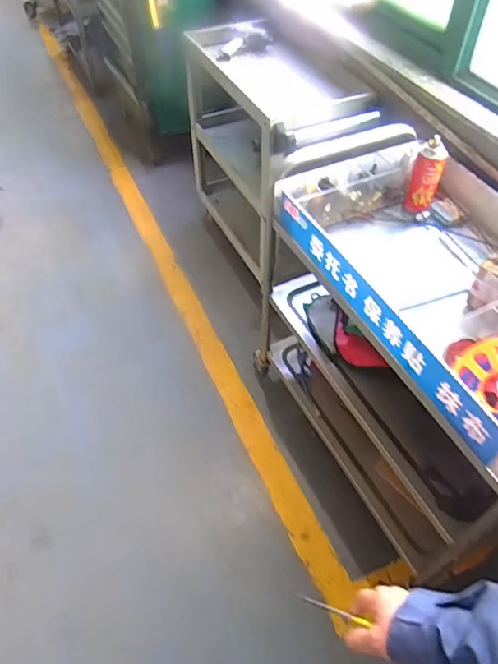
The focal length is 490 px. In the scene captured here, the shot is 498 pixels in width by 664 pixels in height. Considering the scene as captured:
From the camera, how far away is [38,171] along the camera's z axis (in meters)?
2.517

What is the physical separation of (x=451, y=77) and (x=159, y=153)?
5.220ft

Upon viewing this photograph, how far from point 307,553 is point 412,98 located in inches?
50.62

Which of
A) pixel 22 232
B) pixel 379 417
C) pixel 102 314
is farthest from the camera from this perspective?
pixel 22 232

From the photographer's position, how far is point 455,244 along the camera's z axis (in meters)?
1.130

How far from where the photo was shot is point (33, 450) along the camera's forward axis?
156.9cm

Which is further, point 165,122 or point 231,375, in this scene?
point 165,122

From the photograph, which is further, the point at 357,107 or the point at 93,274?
the point at 93,274

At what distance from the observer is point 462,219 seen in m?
1.178

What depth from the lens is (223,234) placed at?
7.016ft

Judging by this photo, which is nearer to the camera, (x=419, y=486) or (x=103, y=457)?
(x=419, y=486)

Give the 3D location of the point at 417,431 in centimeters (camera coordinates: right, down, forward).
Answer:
(38.2, 22.6, 109.8)

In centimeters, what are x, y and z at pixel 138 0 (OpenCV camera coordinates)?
(-46.0, -138.1, 202.0)

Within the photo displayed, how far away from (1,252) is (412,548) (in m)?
1.973

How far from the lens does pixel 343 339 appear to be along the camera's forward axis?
1.273 meters

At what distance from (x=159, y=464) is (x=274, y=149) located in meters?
1.029

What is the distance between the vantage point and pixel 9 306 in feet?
6.286

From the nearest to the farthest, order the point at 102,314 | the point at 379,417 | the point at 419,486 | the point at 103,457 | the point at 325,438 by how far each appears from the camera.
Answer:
the point at 419,486 → the point at 379,417 → the point at 325,438 → the point at 103,457 → the point at 102,314

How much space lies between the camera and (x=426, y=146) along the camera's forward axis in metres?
1.119

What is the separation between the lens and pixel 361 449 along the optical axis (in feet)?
4.508

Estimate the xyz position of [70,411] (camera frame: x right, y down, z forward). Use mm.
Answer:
(-613, 272, 1663)

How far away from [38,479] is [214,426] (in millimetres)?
574
